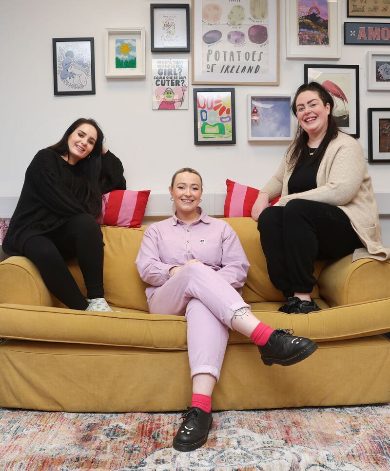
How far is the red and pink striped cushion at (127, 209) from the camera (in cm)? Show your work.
Edges: (102, 209), (146, 209)
Actual size ≈ 25.4 cm
Apparent size = 146 − 102 = 44 px
Focal length ≈ 440 px
Depth = focal length × actual size ÷ apparent size = 440 × 25.4 ÷ 44 = 254.0 cm
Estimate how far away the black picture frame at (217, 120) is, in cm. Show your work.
Edges: (214, 88), (214, 145)
Actual size ≈ 35.7 cm
Apparent size = 145 − 88 = 57 px
Depth = focal length × actual size ÷ apparent size = 440 × 35.7 ÷ 57 = 275.6 cm
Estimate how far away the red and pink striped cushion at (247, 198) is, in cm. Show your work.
Edges: (225, 182), (278, 200)
Actual size ≈ 33.2 cm
Apparent size = √((278 − 225)² + (200 − 182)²) = 56 px
Depth = focal length × actual size ÷ apparent size = 440 × 33.2 ÷ 56 = 260.9 cm
